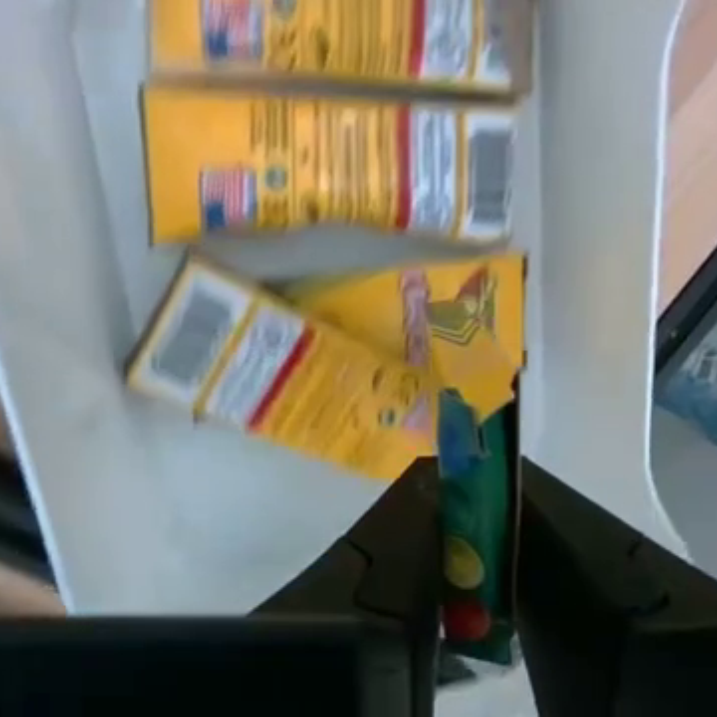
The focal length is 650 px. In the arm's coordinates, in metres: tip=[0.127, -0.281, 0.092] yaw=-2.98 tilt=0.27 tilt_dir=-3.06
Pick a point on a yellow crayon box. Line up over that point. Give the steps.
Yellow crayon box: pixel (269, 162)
Where the gripper would land: (374, 343)
Gap right in the image ~ -0.024 m
Gap up in the image ~ 0.047 m
Image right, in the arm's axes = (cos(yaw), sin(yaw)) = (cos(-2.98), sin(-2.98)) = (-0.987, -0.161)
Image up, in the arm's axes = (-sin(yaw), cos(yaw)) = (0.161, -0.987)
Move = gap right * image right + gap up * image up = -0.024 * (-0.987, -0.161) + 0.047 * (0.161, -0.987) = (0.031, -0.043) m
Goal = tip + move = (0.127, -0.281) + (0.031, -0.043) = (0.158, -0.324) m
Length of the move = sqrt(0.031**2 + (-0.043)**2) = 0.053 m
Lined up before the move (within 0.02 m)? 0.053 >= 0.02, so no
